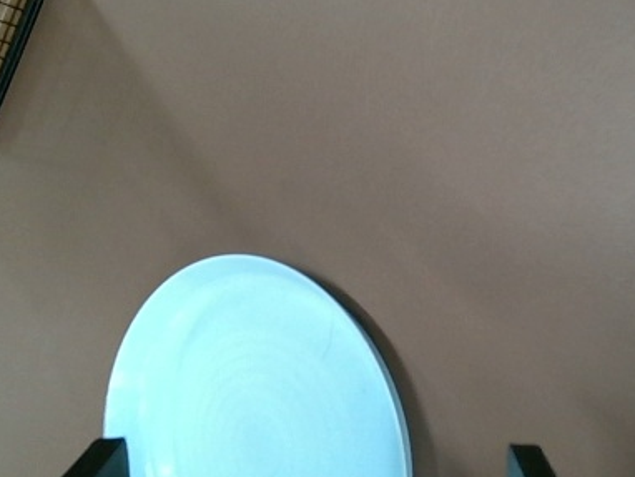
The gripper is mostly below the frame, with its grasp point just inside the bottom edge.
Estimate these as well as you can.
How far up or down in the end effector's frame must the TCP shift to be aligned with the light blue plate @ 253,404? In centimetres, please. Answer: down by 4.3
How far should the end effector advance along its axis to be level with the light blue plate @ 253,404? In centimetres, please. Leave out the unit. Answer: 14.2
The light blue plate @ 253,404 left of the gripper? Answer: yes
